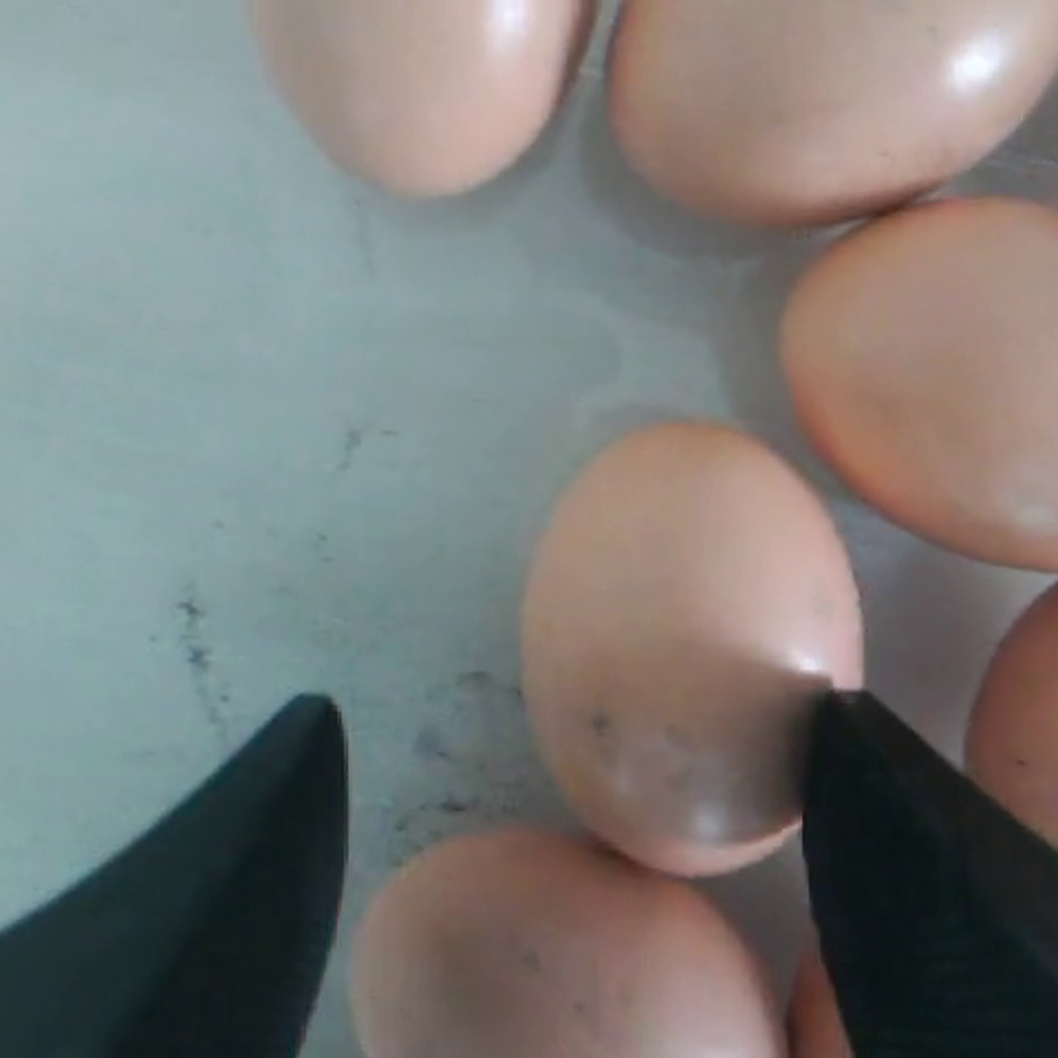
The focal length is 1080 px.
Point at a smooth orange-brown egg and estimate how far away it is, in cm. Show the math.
Pixel: (761, 111)
Edge pixels: (611, 112), (1028, 112)
Size in pixels = 1028 - 611 = 417 px
Real size: about 4.8 cm
Distance = focal length * real size / size in pixels = 1080 * 4.8 / 417 = 12.4 cm
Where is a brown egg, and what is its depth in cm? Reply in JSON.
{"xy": [1017, 384], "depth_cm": 12.3}
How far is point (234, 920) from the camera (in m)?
0.08
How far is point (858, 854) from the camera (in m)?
0.10
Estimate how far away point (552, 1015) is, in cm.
11.8
